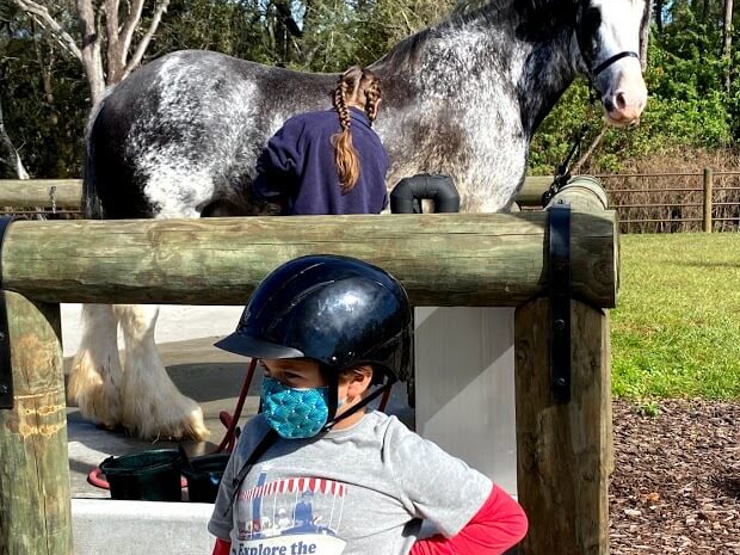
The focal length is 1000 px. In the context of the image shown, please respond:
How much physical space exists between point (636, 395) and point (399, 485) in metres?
4.56

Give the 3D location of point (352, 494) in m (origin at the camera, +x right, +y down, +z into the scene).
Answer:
(-0.03, 0.36, 1.66)

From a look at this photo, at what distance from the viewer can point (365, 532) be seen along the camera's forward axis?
5.43ft

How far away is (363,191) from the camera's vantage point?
3812 millimetres

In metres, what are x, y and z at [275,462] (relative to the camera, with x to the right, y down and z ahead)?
(-0.16, 0.32, 1.71)

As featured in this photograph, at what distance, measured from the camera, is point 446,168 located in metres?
4.81

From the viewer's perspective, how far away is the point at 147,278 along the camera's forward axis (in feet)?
9.76

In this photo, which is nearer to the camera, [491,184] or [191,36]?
[491,184]

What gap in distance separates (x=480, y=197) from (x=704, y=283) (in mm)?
6808

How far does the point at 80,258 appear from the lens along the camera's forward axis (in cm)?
302

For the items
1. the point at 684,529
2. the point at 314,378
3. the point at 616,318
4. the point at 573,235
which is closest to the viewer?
the point at 314,378

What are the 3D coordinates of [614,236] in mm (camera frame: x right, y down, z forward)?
(638, -106, 2608)

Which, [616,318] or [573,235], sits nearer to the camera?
[573,235]

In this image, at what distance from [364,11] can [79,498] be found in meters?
19.1

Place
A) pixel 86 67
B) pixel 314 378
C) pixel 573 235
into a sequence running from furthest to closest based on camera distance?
pixel 86 67 → pixel 573 235 → pixel 314 378

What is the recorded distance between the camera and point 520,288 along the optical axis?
2.67 meters

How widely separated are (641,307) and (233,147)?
5.53 meters

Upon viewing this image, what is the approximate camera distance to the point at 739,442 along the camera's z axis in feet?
16.2

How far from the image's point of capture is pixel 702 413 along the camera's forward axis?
5.53 meters

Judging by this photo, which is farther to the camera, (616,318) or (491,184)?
(616,318)

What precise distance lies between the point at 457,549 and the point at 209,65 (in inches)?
141

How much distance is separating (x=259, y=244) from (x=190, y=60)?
2.25m

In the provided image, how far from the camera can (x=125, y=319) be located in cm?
489
